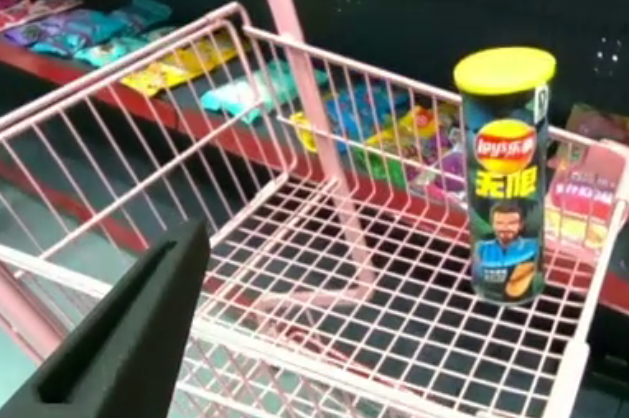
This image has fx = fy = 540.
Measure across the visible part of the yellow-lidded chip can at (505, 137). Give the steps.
Real span ≈ 21.0 cm
Edges: (505, 48), (505, 303)
Span in the image = 303 − 48 = 255 px
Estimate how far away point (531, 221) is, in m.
0.42
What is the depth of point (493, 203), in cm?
41.6
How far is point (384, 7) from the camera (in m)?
0.92
